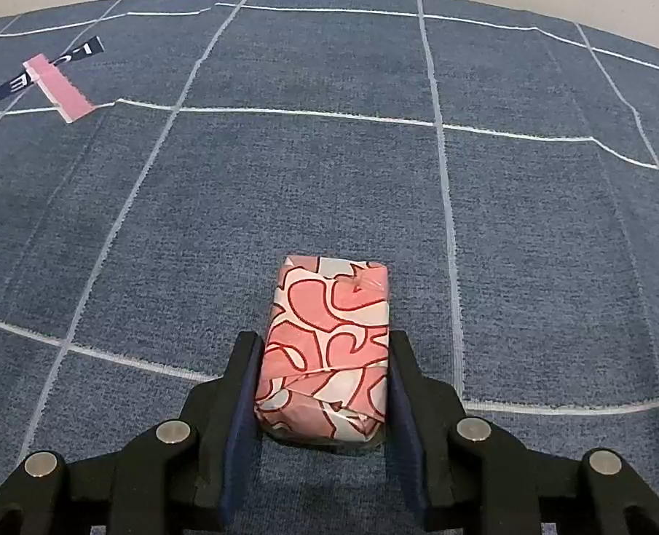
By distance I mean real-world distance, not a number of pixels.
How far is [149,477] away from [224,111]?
0.174 meters

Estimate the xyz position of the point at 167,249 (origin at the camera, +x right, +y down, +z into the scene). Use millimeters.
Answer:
(-58, -6, 154)

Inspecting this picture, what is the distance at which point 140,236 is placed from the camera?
157 mm

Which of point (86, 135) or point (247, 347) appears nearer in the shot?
point (247, 347)

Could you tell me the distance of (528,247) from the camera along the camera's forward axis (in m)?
0.154

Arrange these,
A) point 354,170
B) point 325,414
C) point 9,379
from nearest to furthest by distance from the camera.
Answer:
1. point 325,414
2. point 9,379
3. point 354,170

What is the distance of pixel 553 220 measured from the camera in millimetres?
162

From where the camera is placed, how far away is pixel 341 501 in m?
0.107

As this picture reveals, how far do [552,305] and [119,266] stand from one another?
15.3 centimetres

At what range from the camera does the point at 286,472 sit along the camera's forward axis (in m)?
0.112

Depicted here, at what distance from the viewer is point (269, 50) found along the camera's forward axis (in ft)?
0.765

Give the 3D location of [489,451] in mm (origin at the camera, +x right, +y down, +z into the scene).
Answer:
(29, 34, 73)

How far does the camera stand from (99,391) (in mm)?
122

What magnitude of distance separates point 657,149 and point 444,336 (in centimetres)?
17.5

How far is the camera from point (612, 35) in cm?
27.0

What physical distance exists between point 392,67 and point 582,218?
0.418 ft

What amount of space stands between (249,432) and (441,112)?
168 mm

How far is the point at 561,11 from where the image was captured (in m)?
0.271

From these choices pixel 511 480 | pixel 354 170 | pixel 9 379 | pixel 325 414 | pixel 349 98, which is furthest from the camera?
pixel 349 98

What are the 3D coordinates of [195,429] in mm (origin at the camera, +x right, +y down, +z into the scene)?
(-25, 31, 79)

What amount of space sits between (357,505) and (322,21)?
265mm

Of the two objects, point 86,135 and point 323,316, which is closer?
point 323,316

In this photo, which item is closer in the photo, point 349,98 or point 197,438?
point 197,438
